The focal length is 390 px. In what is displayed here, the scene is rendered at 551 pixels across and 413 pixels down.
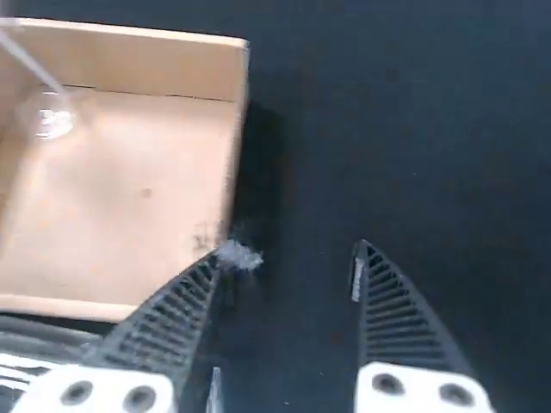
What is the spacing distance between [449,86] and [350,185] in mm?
100

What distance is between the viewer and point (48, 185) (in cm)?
23.7

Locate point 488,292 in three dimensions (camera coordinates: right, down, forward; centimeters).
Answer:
(11.9, 4.9, 21.4)

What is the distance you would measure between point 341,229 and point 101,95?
0.179 meters

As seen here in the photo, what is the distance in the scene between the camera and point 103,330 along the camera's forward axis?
0.206m

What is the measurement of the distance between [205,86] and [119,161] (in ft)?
0.232

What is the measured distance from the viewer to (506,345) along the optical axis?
0.205 meters

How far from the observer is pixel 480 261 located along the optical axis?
0.220 meters

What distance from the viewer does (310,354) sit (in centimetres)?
20.4

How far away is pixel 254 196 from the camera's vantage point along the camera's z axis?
9.27 inches

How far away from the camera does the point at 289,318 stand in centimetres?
21.0

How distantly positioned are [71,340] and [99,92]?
0.510 feet

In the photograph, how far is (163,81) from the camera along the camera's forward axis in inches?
9.67

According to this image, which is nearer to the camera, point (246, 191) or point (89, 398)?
point (89, 398)

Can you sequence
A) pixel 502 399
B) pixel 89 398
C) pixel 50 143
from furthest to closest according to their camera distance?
pixel 50 143 → pixel 502 399 → pixel 89 398

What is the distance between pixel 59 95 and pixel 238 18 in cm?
13.5

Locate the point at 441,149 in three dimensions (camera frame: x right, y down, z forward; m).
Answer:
(0.107, -0.033, 0.245)

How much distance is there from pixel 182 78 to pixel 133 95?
0.040 metres

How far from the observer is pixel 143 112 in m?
0.254

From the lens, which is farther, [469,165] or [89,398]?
[469,165]

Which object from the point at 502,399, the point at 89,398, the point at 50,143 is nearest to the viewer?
the point at 89,398

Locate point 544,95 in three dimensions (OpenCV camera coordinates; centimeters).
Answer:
(18.1, -7.0, 25.8)
